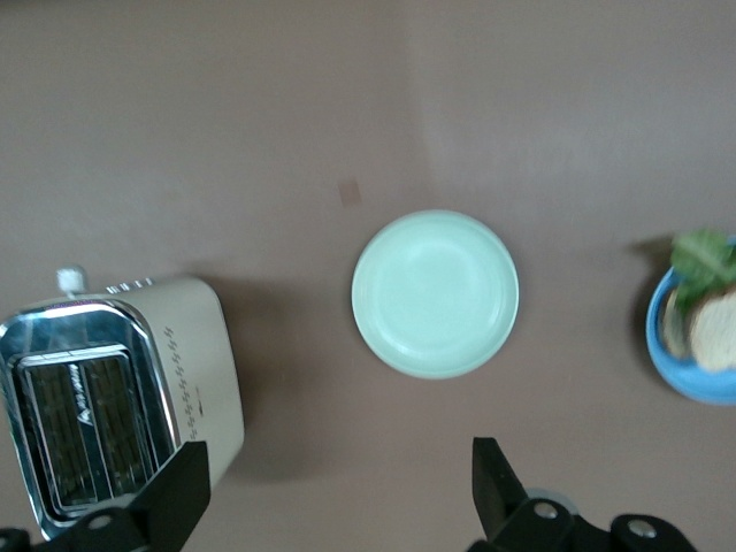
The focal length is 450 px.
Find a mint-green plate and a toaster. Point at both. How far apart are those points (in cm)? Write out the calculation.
Mint-green plate: pixel (436, 292), depth ≈ 55.0 cm
Toaster: pixel (115, 403), depth ≈ 41.7 cm
Difference in the image plane ≈ 33.6 cm
Depth difference = 55.0 − 41.7 = 13.3 cm
Straight-line distance = √(difference in the image plane² + depth difference²) = √(33.6² + 13.3²) = 36.1 cm
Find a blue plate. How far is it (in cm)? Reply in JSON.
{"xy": [689, 374], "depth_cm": 54.6}
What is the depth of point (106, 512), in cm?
10.6
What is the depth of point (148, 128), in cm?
54.6
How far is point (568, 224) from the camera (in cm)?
53.8
